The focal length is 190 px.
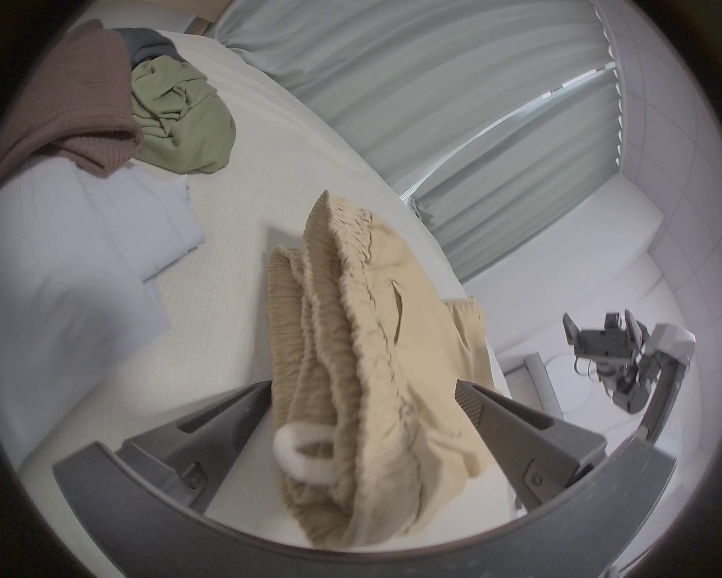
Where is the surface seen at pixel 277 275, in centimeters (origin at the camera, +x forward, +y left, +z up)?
(10.4, 4.7, 0.8)

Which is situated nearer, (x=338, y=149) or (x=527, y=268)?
(x=338, y=149)

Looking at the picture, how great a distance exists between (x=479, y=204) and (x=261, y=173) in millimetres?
1652

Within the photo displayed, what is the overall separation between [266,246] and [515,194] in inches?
74.63

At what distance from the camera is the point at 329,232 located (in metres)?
0.09

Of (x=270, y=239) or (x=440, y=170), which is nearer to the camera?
(x=270, y=239)

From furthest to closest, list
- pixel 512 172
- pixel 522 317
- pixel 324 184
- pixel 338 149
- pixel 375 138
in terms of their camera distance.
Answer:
pixel 522 317 > pixel 512 172 > pixel 375 138 > pixel 338 149 > pixel 324 184

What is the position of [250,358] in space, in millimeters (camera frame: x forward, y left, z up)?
(76, 48, -30)

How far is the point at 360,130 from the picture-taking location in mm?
859

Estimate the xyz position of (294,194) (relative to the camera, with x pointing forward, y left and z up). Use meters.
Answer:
(0.173, 0.065, 0.092)

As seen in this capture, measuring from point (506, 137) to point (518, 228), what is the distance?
36.94 inches

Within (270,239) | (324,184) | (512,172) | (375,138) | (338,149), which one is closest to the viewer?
(270,239)

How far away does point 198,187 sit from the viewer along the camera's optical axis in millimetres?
90

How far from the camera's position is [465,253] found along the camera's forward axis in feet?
5.61

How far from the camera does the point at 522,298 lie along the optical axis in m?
1.63

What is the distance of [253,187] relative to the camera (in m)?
0.13

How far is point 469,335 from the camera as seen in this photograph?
0.931 feet

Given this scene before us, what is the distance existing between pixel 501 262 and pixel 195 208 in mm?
2384

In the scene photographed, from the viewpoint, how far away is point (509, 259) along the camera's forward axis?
69.59 inches

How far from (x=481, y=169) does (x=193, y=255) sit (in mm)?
1529

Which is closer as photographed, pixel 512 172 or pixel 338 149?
pixel 338 149

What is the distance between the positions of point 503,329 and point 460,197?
1.40m

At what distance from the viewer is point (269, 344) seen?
0.09m
